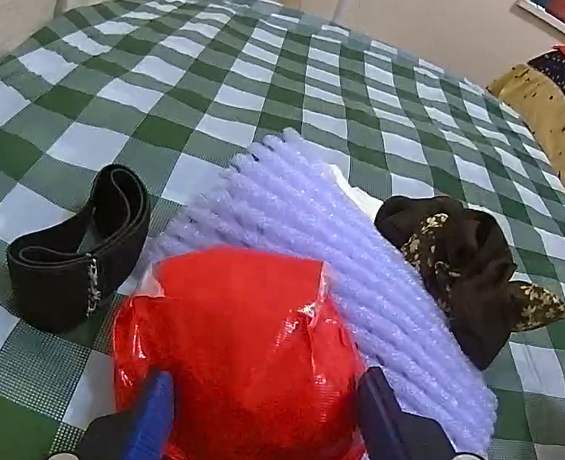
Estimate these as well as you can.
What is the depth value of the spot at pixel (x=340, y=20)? approx. 125.9 cm
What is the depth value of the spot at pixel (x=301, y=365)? approx. 10.9 cm
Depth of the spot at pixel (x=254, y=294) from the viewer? approx. 12.1 cm
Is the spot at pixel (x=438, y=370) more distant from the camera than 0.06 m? yes
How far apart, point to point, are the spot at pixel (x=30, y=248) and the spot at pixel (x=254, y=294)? approx. 7.6 cm
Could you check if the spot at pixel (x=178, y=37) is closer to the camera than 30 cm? no
